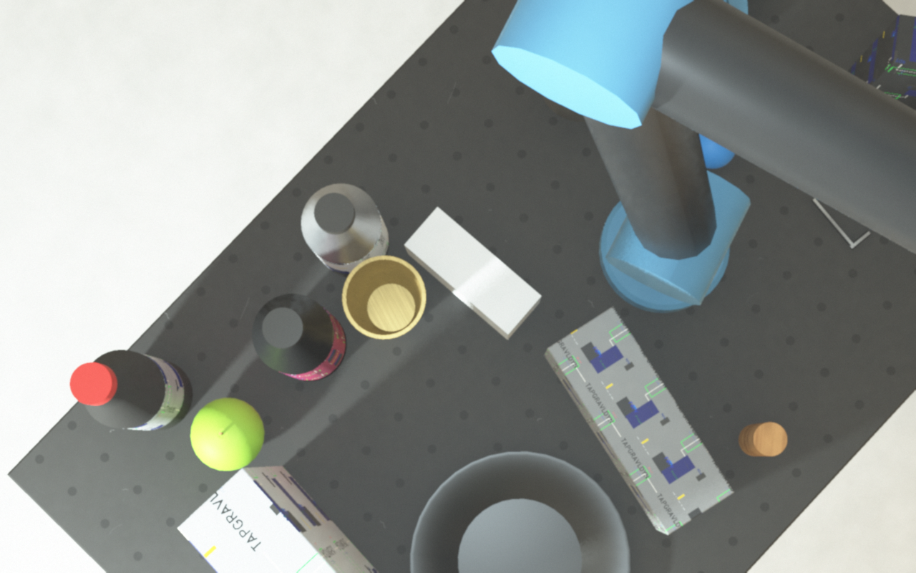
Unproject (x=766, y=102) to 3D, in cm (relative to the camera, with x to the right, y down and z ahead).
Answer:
(14.7, -8.8, 78.2)

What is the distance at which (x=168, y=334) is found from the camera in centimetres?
138.9

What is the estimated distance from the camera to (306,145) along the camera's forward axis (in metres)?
2.133

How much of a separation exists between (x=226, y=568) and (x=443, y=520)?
10.09 inches

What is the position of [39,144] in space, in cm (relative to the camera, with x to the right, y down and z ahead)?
(-54.8, -18.6, 214.0)

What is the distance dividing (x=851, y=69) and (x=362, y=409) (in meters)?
0.503

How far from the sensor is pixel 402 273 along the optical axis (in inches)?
52.37

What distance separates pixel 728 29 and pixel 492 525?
67.3 centimetres

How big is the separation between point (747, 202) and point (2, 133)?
122.2cm

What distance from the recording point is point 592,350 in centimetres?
128.6

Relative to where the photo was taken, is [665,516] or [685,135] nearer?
[685,135]

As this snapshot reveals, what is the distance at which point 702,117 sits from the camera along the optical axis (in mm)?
791

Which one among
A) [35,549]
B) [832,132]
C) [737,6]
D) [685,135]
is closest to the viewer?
[832,132]

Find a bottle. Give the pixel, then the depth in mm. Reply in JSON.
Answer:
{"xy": [343, 228], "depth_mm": 1220}

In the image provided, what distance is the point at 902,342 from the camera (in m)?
1.375

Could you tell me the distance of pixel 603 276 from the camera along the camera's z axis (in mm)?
1386

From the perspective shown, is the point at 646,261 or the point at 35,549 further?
the point at 35,549

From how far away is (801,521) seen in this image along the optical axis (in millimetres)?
2069

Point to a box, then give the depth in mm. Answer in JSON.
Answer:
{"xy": [637, 422], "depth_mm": 1279}
